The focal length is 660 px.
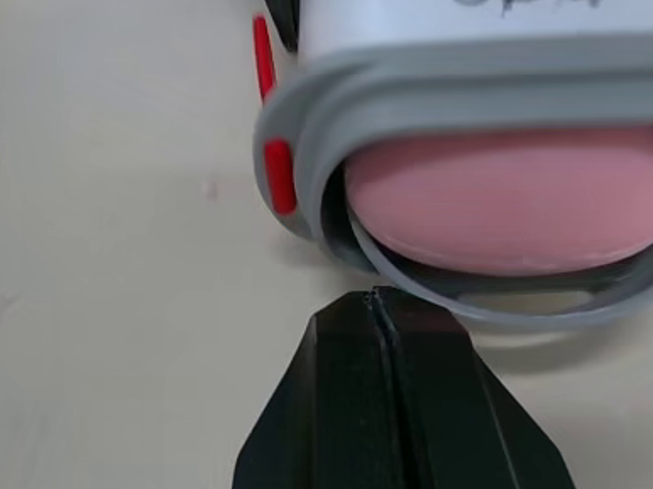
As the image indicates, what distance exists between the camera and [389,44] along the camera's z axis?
8.7cm

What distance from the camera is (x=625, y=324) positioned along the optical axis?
10.1 cm

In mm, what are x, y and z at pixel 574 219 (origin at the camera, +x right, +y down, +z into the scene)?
(33, -3, 89)

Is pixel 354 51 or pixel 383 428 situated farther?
pixel 354 51

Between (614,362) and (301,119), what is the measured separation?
58mm

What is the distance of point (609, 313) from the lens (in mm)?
95

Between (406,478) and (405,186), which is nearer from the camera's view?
(406,478)

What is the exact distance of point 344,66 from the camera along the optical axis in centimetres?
8.7

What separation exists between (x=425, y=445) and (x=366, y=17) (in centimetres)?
5.9

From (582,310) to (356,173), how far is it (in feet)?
0.13

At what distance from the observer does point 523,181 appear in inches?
3.48

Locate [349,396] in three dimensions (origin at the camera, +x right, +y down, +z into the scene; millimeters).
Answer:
(2, 15, 66)

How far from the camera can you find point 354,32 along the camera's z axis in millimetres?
90

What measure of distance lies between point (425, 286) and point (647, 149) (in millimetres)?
37

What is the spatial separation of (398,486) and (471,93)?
0.05 meters

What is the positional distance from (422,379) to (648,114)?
0.04 metres

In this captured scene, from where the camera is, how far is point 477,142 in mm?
88

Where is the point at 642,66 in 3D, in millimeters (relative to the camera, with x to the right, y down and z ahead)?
(40, -22, 84)

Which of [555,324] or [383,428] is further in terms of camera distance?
[555,324]

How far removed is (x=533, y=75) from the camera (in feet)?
0.28

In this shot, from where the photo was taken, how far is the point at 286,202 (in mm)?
99
